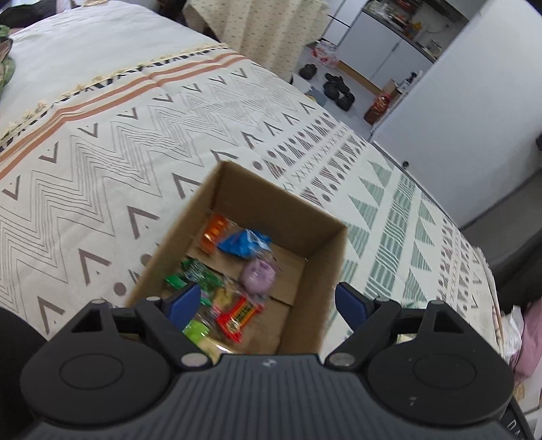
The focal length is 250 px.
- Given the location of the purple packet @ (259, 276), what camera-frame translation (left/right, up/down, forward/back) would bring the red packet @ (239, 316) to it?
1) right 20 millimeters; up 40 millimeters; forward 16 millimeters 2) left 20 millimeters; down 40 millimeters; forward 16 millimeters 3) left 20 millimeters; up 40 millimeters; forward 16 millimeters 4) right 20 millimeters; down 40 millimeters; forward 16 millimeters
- 1)
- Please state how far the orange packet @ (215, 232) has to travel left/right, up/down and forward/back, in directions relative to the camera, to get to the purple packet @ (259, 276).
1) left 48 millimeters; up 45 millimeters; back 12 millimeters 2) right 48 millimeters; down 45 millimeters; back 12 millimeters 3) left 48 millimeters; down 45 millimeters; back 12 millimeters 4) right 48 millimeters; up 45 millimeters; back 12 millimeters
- 2)
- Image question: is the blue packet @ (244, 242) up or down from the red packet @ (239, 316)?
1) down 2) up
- 2)
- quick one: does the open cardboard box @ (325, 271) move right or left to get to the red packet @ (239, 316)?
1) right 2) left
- 2)
